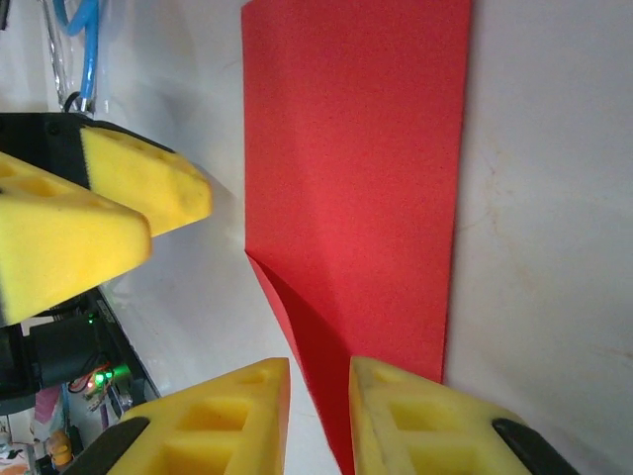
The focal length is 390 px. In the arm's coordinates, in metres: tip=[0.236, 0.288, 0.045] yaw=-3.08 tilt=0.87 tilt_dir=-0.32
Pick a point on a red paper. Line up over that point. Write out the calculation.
Red paper: pixel (354, 83)
Going straight down, the gripper lands at: (402, 337)
Offset right in the image ~ -0.020 m
Offset up in the image ~ 0.074 m
Image right, in the arm's axes = (cos(yaw), sin(yaw)) = (cos(-3.08), sin(-3.08)) = (-0.998, -0.062)
Image up, in the arm's axes = (-sin(yaw), cos(yaw)) = (0.062, -0.998)
Move = offset right * image right + offset up * image up = -0.020 * (-0.998, -0.062) + 0.074 * (0.062, -0.998) = (0.025, -0.073) m
New position = tip + move = (0.236, 0.288) + (0.025, -0.073) = (0.261, 0.215) m
Distance to move = sqrt(0.025**2 + (-0.073)**2) = 0.077 m
Lined up to begin with (within 0.02 m)? 0.077 >= 0.02, so no
